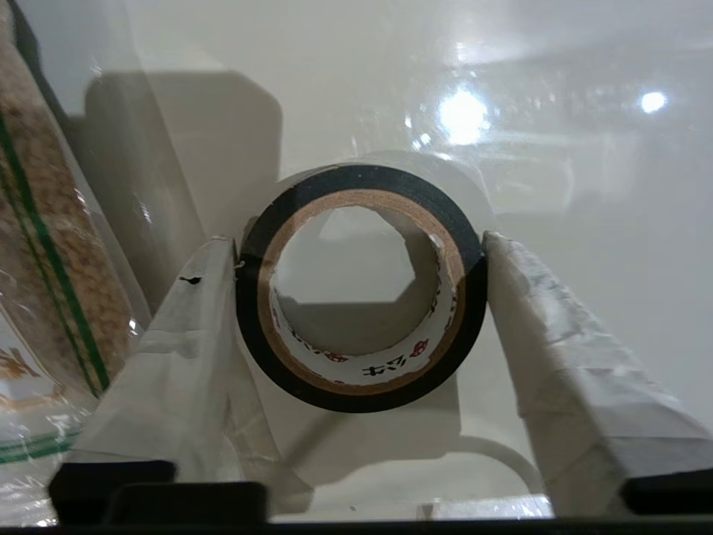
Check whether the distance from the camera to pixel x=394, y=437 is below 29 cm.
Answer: yep
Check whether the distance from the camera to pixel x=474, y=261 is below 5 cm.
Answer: nope
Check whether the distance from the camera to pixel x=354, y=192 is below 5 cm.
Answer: nope
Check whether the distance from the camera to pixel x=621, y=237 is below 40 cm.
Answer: yep
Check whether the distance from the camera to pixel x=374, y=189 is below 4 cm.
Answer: nope
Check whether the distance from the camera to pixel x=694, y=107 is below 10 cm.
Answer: nope
